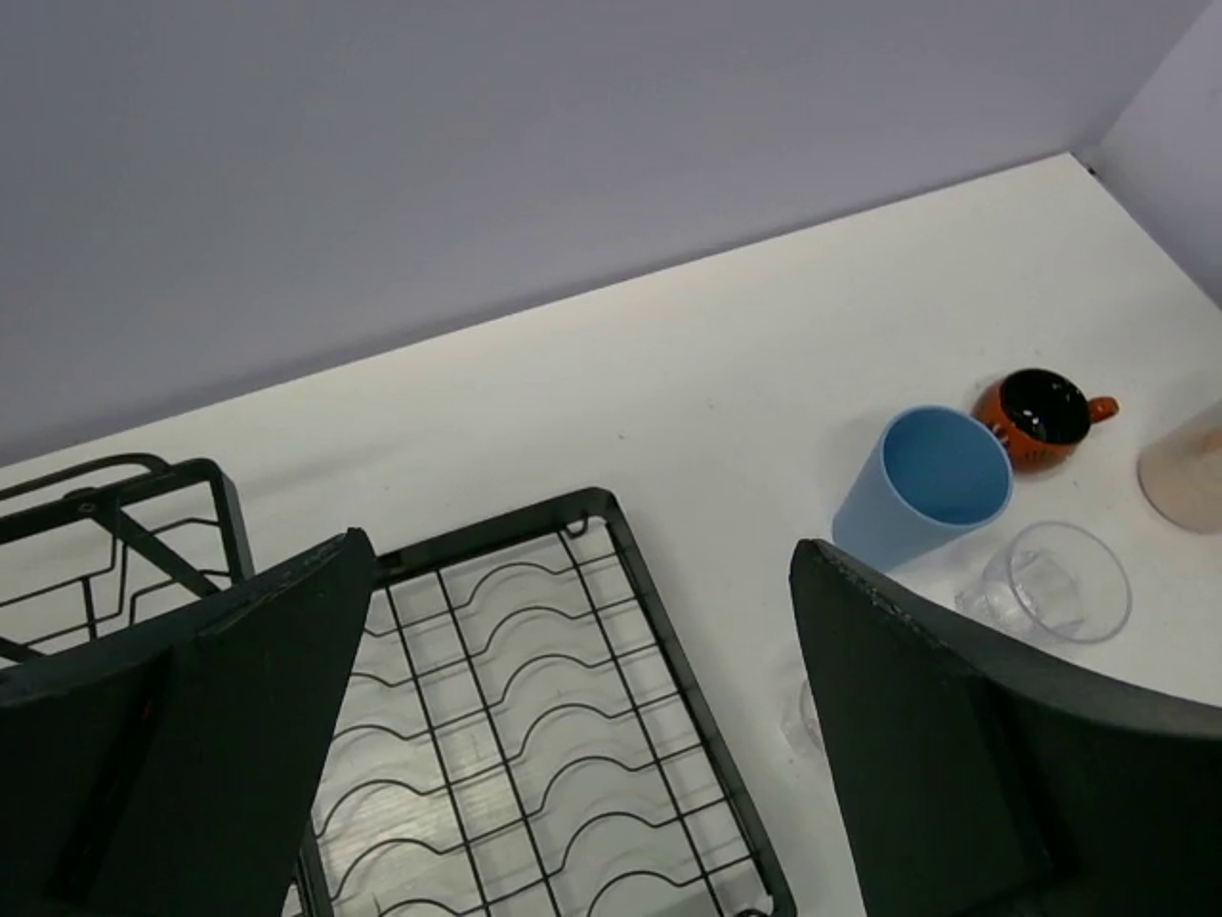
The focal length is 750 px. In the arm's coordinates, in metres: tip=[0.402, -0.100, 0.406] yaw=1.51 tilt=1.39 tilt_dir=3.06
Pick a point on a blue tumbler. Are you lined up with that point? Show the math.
Blue tumbler: at (936, 478)
Where the gripper would land if lowered vertically: (555, 776)
Offset right in the image ≈ 0.261 m
Offset up in the image ≈ 0.193 m
Image right, in the arm's axes = (cos(yaw), sin(yaw)) = (cos(1.51), sin(1.51)) = (0.061, 0.998)
Image up, in the arm's axes = (-sin(yaw), cos(yaw)) = (-0.998, 0.061)
Move = offset right × image right + offset up × image up = 0.261 × (0.061, 0.998) + 0.193 × (-0.998, 0.061) = (-0.177, 0.272) m
Target = tip + move = (0.402, -0.100) + (-0.177, 0.272) = (0.225, 0.172) m
Distance to move = √((-0.177)² + 0.272²) = 0.325 m
Lined up (within 0.02 m)? 0.325 ≥ 0.02, so no
